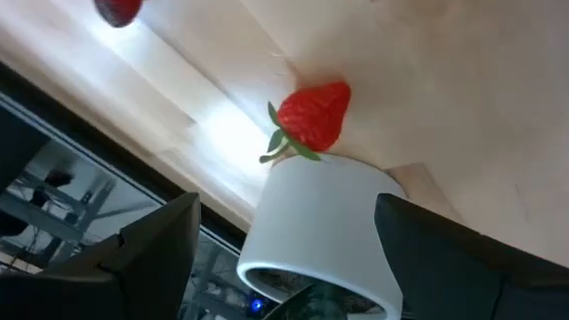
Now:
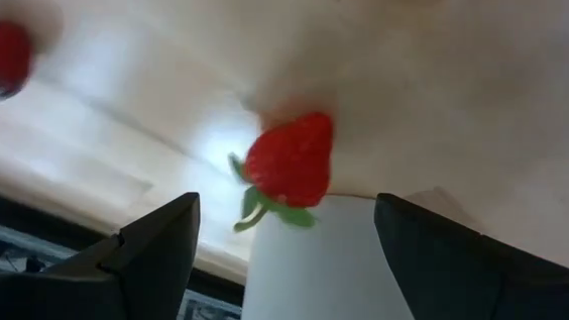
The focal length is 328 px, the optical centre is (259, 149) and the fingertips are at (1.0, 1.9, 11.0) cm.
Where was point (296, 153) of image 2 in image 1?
[319, 109]
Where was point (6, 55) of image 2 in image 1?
out of view
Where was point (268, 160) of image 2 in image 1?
[297, 110]
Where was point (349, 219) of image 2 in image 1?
[347, 177]
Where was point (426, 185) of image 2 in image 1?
[411, 157]
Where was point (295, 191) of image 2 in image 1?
[313, 136]
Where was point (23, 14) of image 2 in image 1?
out of view
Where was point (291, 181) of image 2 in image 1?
[311, 128]
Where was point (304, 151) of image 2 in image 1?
[325, 108]
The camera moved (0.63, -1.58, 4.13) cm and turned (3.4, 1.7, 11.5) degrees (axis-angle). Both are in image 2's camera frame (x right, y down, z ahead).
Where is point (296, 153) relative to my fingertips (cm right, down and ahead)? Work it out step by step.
Match in image 1: (319, 109)
Lens distortion: small
Corrected for the turn = (319, 109) rotated by (-3.4, -1.7, -11.5) degrees = (302, 119)
Shift in y = 119 - 153 = -34 px
Pixels from centre = 119 - 149 = -30 px
Depth = (focal length · move down - pixels from centre · move ahead) / shift = (328 · (-1.58) - (-30) · 4.13) / (-34) = (-518.24 - (-123.9)) / (-34) = -394.34 / (-34) = 11.6 cm
Right of the camera = (x - centre x) · depth / focal length = (296 - 259) · 11.6 / 328 = 1.3 cm
Down from the camera = (y - centre y) · depth / focal length = (153 - 149) · 11.6 / 328 = 0.1 cm
Offset = (right, down, depth) - fingertips = (1.3, 0.1, 11.6) - (1.0, 1.9, 11.0) = (0.3, -1.8, 0.6) cm
Would closing now pinch that exact spot? maybe
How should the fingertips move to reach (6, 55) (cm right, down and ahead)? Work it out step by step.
Match in image 1: out of view, so can't triangulate
Estimated depth ≈ 9.8 cm
Right of the camera = (x - centre x) · depth / focal length = (6 - 259) · 9.8 / 328 = -7.6 cm
Down from the camera = (y - centre y) · depth / focal length = (55 - 149) · 9.8 / 328 = -2.8 cm
Offset = (right, down, depth) - fingertips = (-7.6, -2.8, 9.8) - (1.0, 1.9, 11.0) = (-8.6, -4.7, -1.2) cm
Would closing now pinch that exact spot? no
